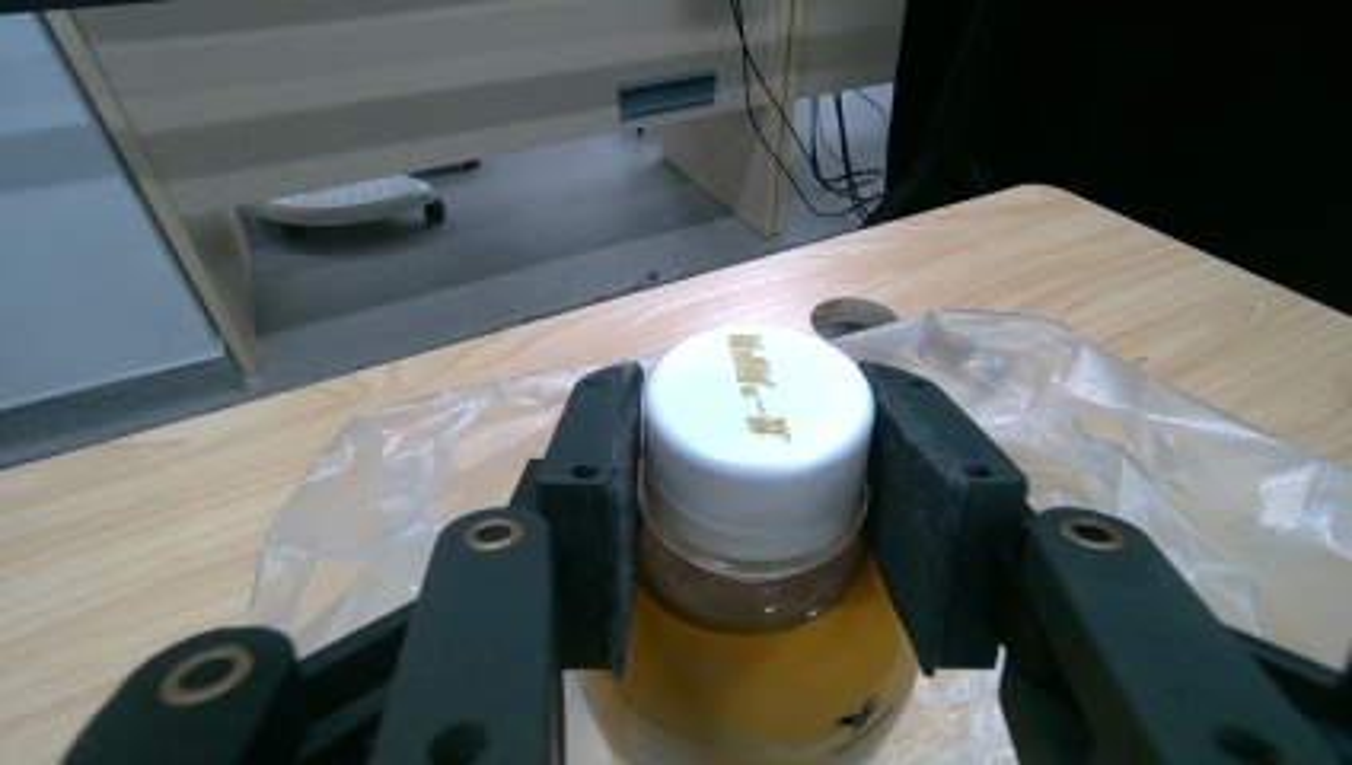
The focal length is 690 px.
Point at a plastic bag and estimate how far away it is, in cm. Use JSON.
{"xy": [1124, 451], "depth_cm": 22.9}
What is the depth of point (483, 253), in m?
1.671
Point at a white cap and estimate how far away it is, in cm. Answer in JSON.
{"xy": [757, 400], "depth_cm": 7.4}
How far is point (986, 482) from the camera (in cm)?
7.0
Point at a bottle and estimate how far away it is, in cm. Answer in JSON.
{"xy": [766, 677], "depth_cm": 8.0}
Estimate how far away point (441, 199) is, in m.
1.899
